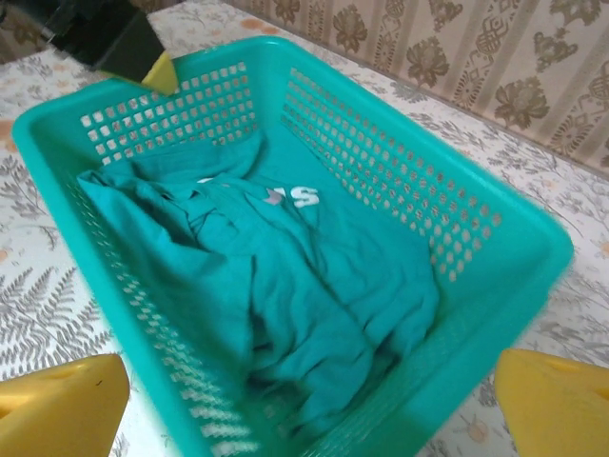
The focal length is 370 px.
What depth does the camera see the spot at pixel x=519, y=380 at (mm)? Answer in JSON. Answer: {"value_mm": 85}
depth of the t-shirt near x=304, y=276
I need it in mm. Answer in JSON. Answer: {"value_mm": 294}
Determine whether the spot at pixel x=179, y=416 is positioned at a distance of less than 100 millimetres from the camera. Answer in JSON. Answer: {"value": false}
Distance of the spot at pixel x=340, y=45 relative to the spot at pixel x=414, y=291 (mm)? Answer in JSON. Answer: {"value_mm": 474}
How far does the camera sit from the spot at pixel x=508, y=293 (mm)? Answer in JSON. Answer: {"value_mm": 223}
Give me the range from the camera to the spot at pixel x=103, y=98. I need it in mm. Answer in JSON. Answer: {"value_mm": 309}
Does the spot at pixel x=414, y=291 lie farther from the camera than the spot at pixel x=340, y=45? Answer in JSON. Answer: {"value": false}
